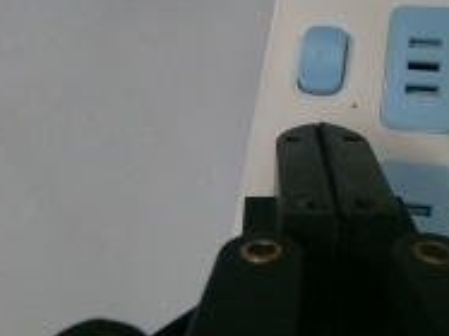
Operator: How much further from the camera does the spot at pixel <190, 181> appear to be than the spot at pixel <375, 181>?
[a] 0.080 meters
[b] 0.231 meters
[c] 0.136 meters
[d] 0.392 meters
Robot: a
Operator: In this picture, how far from the camera is the spot at pixel <47, 135>?
[a] 0.103 meters
[b] 0.059 meters
[c] 0.315 meters
[d] 0.180 meters
Robot: d
Operator: distance camera the spot at pixel <284, 159>
[a] 0.157 meters
[b] 0.089 meters
Robot: b
Operator: How far from the camera would you say the white power strip seen at <426, 20> is?
[a] 0.195 meters
[b] 0.126 meters
Robot: b
Operator: camera to the spot at pixel <226, 231> distance pls
[a] 0.153 meters
[b] 0.607 meters
[c] 1.208 meters
[d] 0.305 meters
Robot: a
Operator: What is the distance between the camera and the spot at pixel <51, 137>?
[a] 0.179 meters
[b] 0.089 meters
[c] 0.363 meters
[d] 0.735 meters
Robot: a
